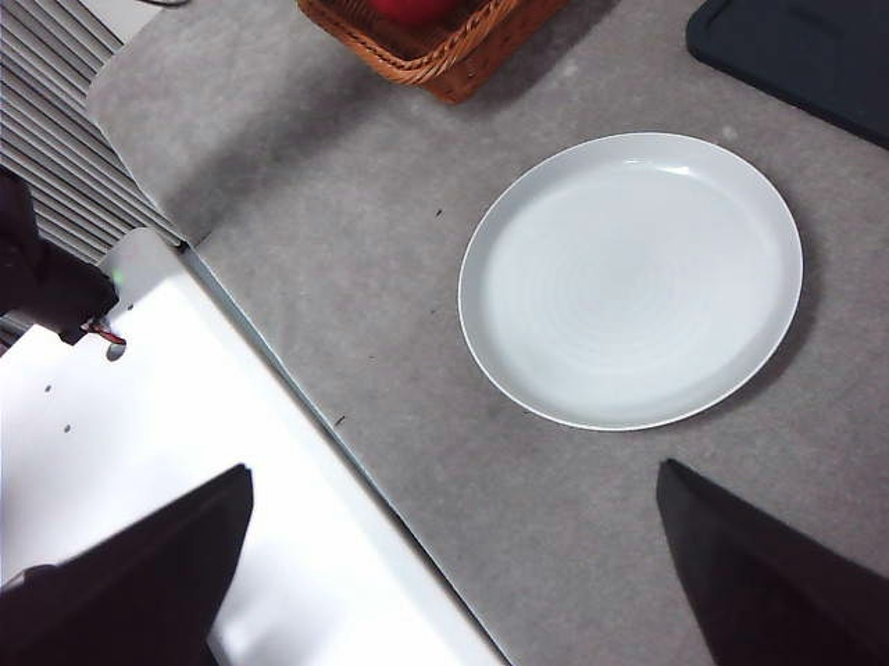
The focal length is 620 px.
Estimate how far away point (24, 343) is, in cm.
54.9
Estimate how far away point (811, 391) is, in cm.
30.7
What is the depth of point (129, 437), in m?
0.460
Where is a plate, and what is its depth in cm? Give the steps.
Location: (632, 278)
Opposite edges: (459, 281), (802, 281)
Span in the image = 802 - 459 = 343 px
Actual span: about 18.5 cm
Depth = focal length * actual span / span in the image = 620 * 18.5 / 343 = 33.4 cm
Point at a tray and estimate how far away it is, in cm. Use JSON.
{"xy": [813, 57], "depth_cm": 37.1}
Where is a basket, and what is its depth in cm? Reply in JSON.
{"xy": [445, 47], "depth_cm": 40.7}
